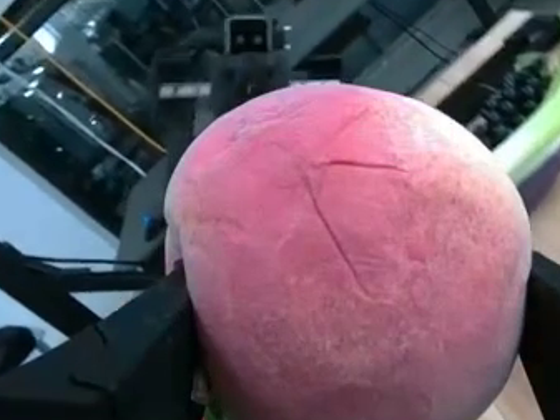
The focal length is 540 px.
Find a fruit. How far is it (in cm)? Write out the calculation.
Position in the image: (346, 211)
Endpoints: (199, 324), (525, 214)
Apparent size = sqrt((525 - 199)^2 + (324 - 214)^2) = 344 px
Real size: about 5.7 cm
Depth = focal length * real size / apparent size = 540 * 5.7 / 344 = 8.9 cm
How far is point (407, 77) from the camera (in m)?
3.306
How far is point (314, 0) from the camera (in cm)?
134.6
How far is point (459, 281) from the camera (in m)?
0.082
